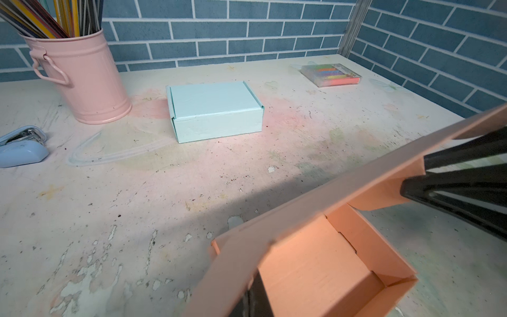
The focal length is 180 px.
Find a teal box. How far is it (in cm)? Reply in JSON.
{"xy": [214, 104], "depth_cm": 30.1}
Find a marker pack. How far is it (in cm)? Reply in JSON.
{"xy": [332, 75], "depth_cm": 50.3}
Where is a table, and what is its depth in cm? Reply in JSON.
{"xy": [192, 192], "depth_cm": 24.0}
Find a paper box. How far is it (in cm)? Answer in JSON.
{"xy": [315, 274], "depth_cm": 18.6}
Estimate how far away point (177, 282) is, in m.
0.174
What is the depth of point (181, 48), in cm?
49.8
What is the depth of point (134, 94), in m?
0.384
